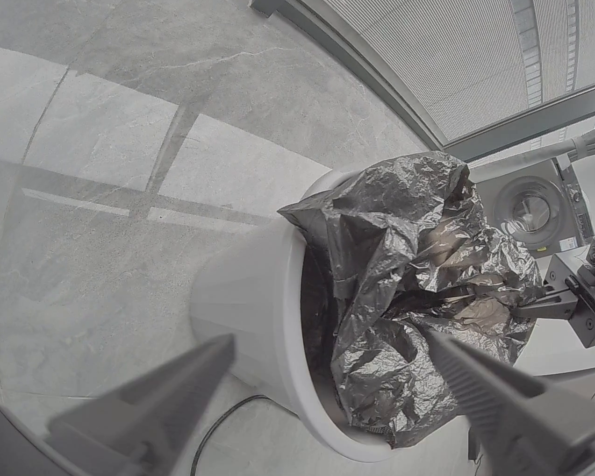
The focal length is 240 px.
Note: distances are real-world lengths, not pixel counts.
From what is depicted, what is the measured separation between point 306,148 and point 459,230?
381 mm

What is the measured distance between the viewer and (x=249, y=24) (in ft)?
1.43

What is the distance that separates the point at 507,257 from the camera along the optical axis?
164 mm

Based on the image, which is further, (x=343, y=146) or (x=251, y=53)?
(x=343, y=146)

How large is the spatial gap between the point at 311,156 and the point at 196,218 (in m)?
0.28

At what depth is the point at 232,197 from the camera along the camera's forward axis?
360 millimetres

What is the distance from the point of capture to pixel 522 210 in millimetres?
1112

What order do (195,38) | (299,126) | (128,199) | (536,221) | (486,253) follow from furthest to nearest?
(536,221) → (299,126) → (195,38) → (128,199) → (486,253)

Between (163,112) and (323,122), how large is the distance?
364 millimetres

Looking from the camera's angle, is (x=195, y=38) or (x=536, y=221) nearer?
(x=195, y=38)

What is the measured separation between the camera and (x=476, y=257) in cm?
16.5

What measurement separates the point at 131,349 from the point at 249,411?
165mm

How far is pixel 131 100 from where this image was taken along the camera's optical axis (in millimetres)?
272

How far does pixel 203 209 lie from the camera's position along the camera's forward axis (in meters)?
0.33

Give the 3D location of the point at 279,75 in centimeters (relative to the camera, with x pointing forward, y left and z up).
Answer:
(47.0, 4.9, 35.6)

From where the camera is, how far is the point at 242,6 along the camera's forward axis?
43.1 cm

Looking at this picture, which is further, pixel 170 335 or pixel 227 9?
pixel 227 9

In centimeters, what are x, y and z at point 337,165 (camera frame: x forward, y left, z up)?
(54.2, -9.2, 16.8)

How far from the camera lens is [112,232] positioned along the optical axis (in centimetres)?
24.7

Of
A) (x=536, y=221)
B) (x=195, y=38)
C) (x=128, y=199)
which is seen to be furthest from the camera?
(x=536, y=221)

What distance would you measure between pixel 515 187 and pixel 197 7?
1.70m

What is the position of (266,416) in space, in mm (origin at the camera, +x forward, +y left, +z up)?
(301, 48, -249)
